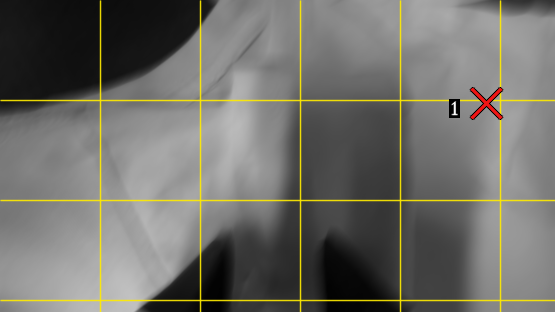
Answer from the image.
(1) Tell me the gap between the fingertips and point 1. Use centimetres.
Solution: 15.0 cm from the fingertips.
